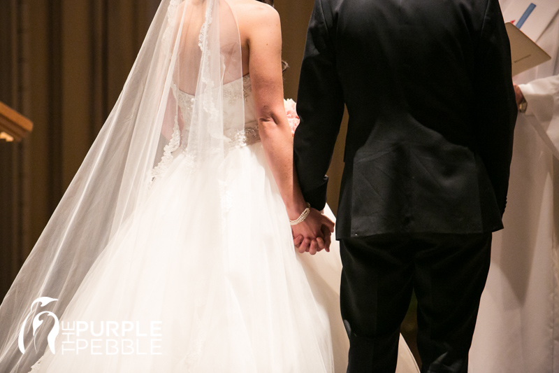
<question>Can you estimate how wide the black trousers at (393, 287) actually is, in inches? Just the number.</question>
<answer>14.9</answer>
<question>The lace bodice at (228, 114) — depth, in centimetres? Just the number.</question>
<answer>191.9</answer>
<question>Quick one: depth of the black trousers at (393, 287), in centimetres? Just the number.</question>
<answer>172.2</answer>
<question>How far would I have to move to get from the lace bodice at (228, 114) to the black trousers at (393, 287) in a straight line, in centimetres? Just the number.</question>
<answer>62.6</answer>
